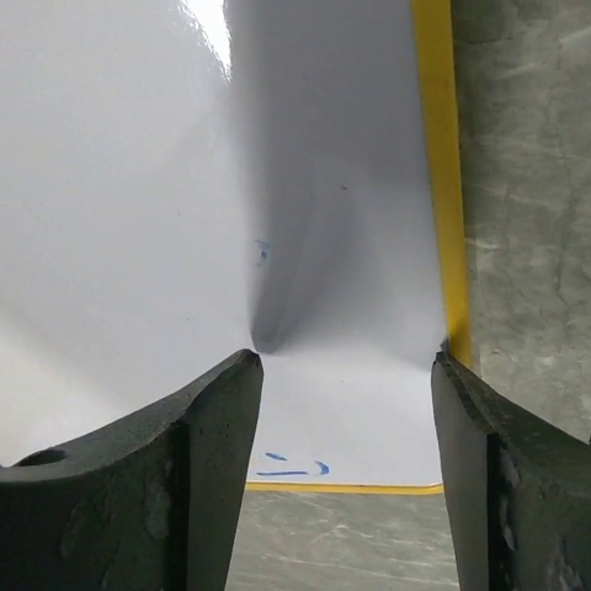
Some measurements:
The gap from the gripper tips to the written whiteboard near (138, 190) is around 7 cm.
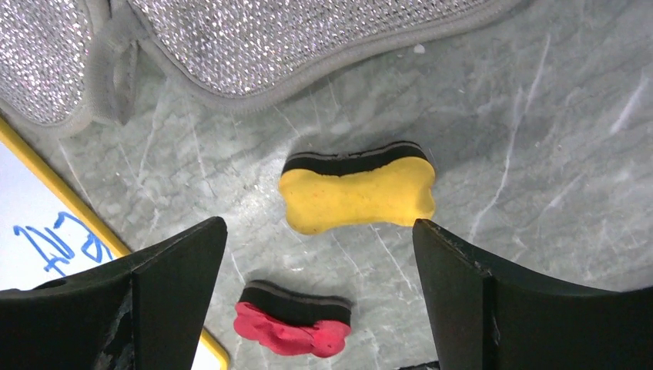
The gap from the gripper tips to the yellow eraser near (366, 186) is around 3 cm.
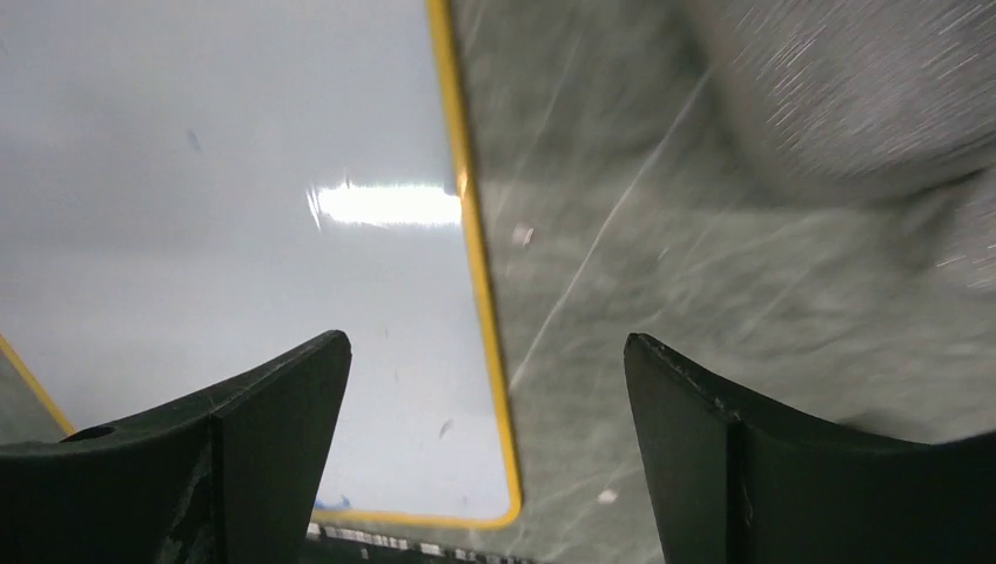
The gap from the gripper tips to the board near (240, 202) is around 13 cm.
